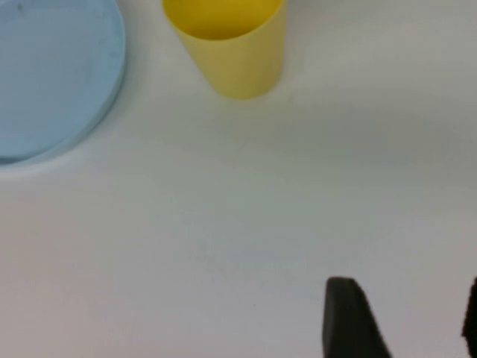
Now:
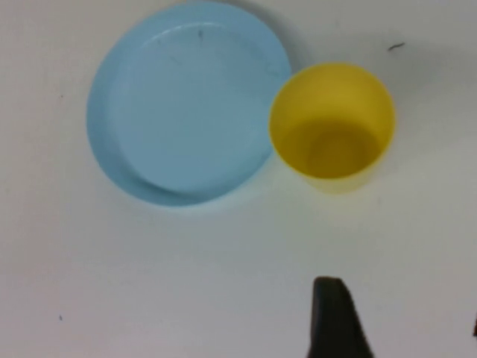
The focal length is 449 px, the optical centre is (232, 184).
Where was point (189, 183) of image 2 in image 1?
[94, 118]
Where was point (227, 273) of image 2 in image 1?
[147, 201]
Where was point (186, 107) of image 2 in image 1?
[83, 45]
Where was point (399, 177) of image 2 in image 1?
[308, 76]
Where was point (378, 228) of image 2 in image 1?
[296, 126]
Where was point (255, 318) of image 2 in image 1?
[183, 240]
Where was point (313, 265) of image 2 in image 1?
[236, 174]
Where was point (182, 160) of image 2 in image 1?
[85, 97]
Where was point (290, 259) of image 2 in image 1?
[212, 173]
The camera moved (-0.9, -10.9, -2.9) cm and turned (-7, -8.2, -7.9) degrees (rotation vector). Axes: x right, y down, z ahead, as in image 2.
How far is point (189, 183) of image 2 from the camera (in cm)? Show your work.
Same point in image 1: (94, 118)
Lens distortion: small
Corrected for the turn = (94, 118) rotated by (7, 8.2, 7.9) degrees = (173, 50)
Disparity in y = 50 − 183 = -133 px
Pixels from centre = 50 − 184 = -134 px
Depth = (focal length × move down − pixels from centre × move ahead) / disparity = (449 × (-10.9) − (-134) × (-2.9)) / (-133) = (-4894.1 − 388.6) / (-133) = -5282.7 / (-133) = 39.7 cm
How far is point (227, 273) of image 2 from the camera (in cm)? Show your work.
Same point in image 1: (147, 201)
Lens distortion: small
Corrected for the turn = (147, 201) rotated by (7, 8.2, 7.9) degrees = (214, 139)
Disparity in y = 139 − 273 = -134 px
Pixels from centre = 139 − 184 = -45 px
Depth = (focal length × move down − pixels from centre × move ahead) / disparity = (449 × (-10.9) − (-45) × (-2.9)) / (-134) = (-4894.1 − 130.5) / (-134) = -5024.6 / (-134) = 37.5 cm
